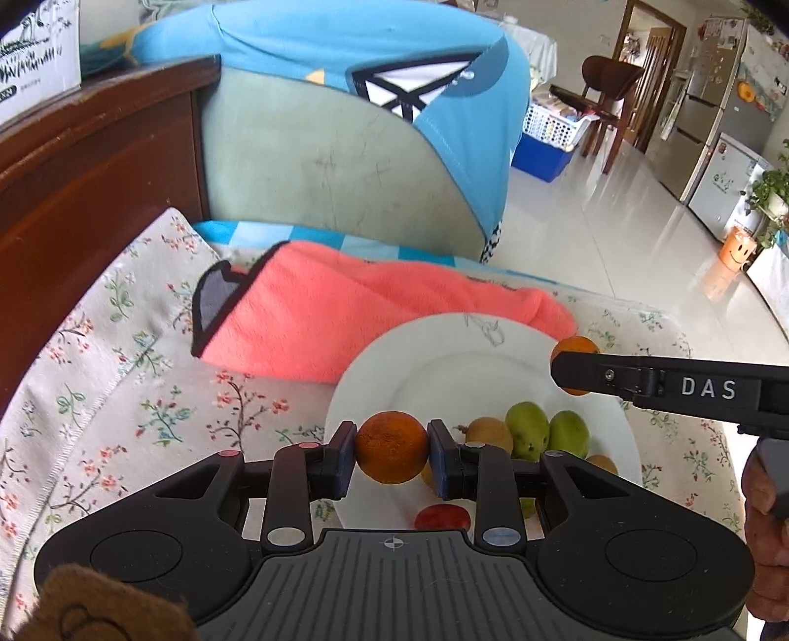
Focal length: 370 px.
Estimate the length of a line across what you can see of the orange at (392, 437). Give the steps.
Physical size ≈ 2.8 cm
Opposite edges: (392, 411), (392, 483)
Apparent size = 483 − 411 = 72 px
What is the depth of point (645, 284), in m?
1.076
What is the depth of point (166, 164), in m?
0.264
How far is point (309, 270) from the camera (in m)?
0.254
